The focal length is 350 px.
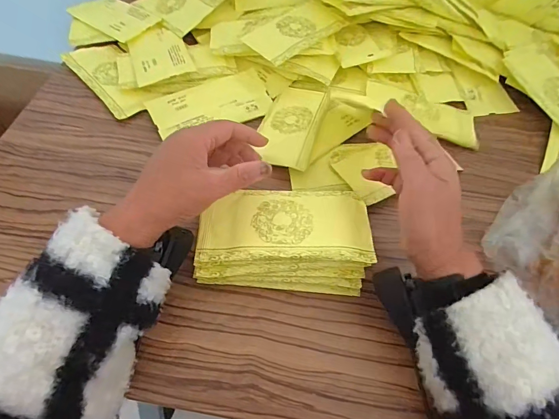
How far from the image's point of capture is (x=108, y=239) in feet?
0.849

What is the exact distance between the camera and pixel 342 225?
0.349m

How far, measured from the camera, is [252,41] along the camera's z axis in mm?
510

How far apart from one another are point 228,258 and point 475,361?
8.63 inches

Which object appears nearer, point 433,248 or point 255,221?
point 433,248

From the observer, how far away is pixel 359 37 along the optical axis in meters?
0.568

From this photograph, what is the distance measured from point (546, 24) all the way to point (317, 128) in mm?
500

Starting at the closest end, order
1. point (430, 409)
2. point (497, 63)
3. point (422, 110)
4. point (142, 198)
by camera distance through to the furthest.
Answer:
point (142, 198)
point (430, 409)
point (422, 110)
point (497, 63)

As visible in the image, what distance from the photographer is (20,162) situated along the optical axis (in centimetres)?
43.3

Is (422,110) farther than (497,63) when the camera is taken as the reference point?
No

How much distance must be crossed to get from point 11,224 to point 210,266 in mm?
242

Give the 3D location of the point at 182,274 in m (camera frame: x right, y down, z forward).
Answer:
(-0.108, 0.072, 0.384)

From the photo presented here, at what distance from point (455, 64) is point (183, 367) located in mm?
605

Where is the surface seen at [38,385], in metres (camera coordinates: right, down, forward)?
(-0.165, 0.121, 0.238)

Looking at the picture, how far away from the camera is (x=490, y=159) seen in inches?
18.85

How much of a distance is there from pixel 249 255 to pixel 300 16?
1.370 feet

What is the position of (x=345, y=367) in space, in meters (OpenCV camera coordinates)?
(0.063, 0.150, 0.327)

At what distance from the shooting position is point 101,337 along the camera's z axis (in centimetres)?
25.4

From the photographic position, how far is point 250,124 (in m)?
0.499

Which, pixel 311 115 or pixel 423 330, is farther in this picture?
pixel 311 115

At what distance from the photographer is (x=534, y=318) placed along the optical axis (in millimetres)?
264

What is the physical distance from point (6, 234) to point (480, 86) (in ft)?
2.283

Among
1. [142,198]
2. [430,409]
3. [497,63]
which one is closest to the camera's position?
[142,198]
